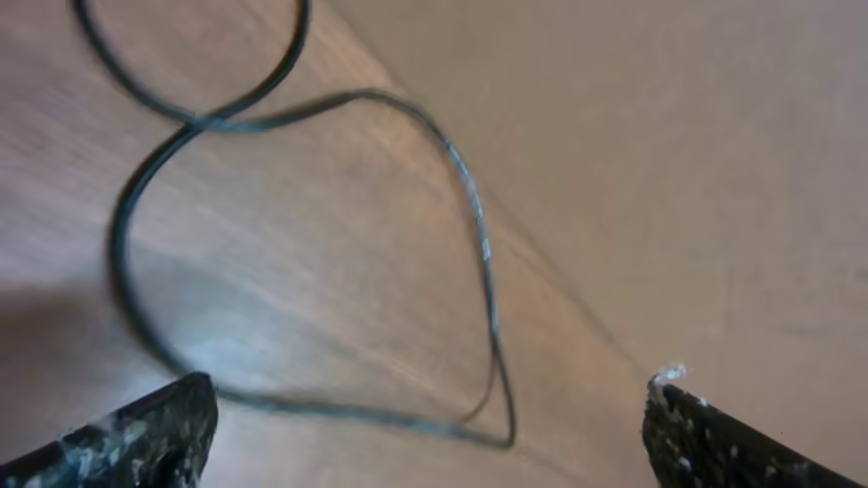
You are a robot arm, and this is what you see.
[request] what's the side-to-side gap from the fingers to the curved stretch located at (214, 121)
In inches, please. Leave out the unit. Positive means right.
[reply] -3.9
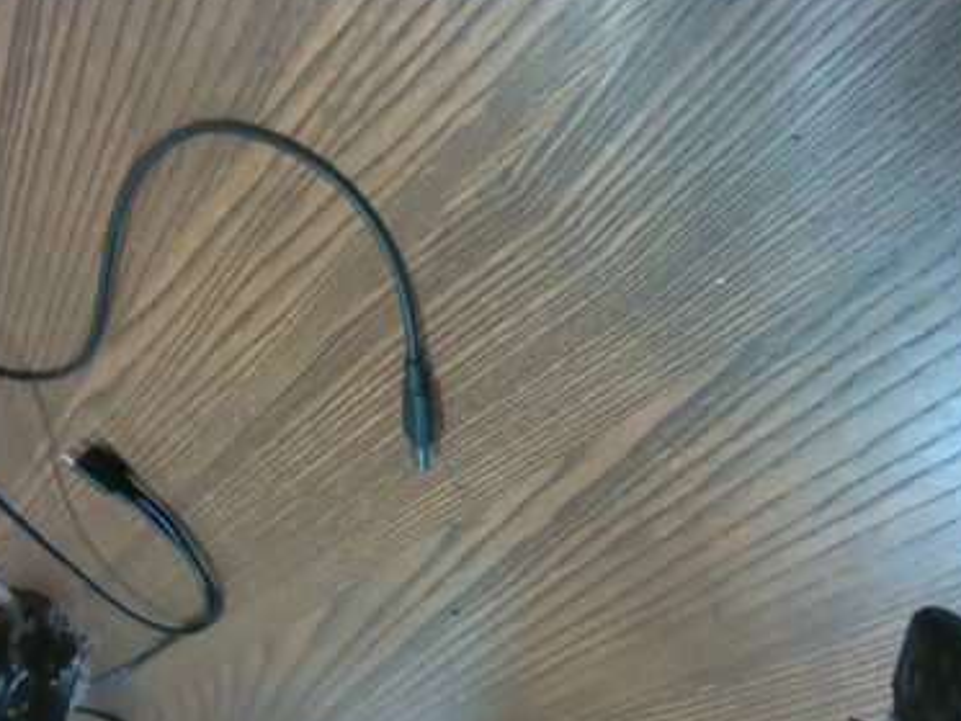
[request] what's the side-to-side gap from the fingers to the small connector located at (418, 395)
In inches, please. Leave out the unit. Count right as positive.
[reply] -1.2
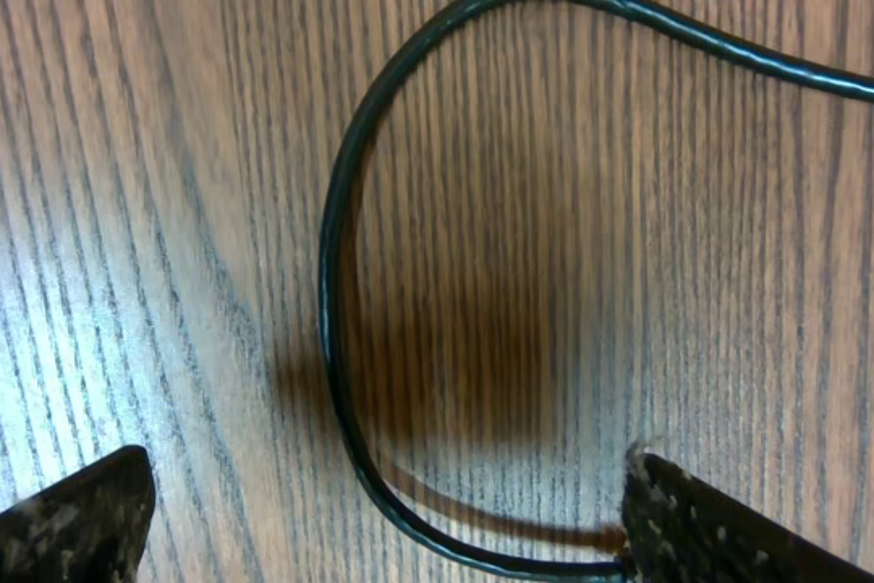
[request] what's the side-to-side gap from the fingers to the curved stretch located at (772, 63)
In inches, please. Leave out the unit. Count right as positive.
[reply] 3.3
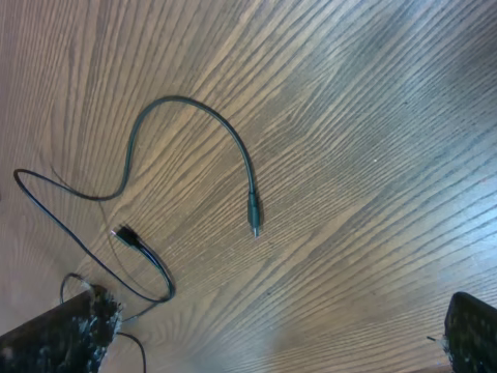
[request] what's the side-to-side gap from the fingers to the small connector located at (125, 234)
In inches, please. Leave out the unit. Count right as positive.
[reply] -8.4
